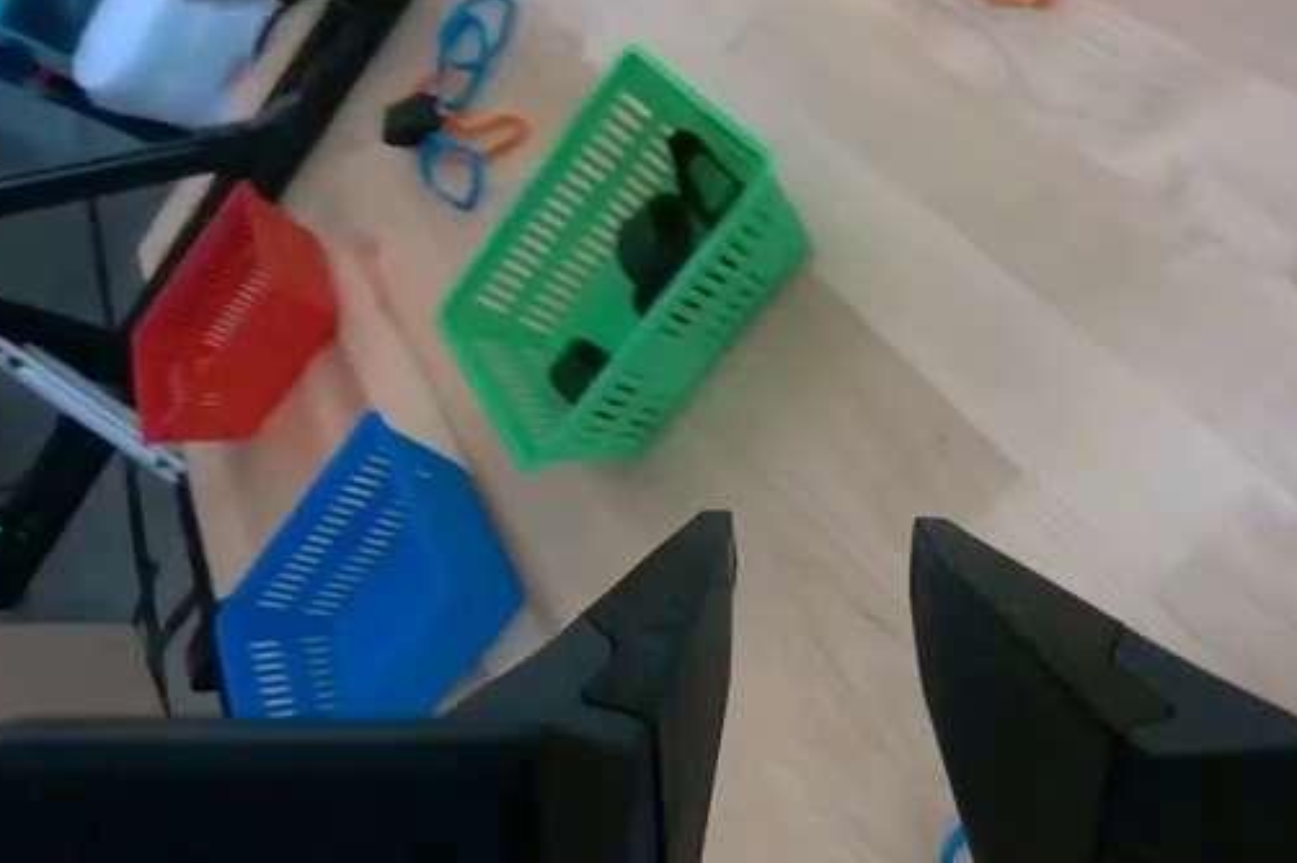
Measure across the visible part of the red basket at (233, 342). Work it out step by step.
Physical span ≈ 16.2 cm
Opposite edges: (158, 441), (304, 231)
Apparent span = √((304 - 158)² + (441 - 231)²) = 256 px
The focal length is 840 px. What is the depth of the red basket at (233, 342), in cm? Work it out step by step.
Distance from the camera = focal length · physical span / apparent span = 840 · 16.2 / 256 = 53.2 cm
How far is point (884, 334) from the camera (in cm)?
31.4
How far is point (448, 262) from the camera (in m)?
0.487
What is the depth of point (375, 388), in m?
0.496
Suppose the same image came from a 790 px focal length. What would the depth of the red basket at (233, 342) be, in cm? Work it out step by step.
Distance from the camera = focal length · physical span / apparent span = 790 · 16.2 / 256 = 50.0 cm
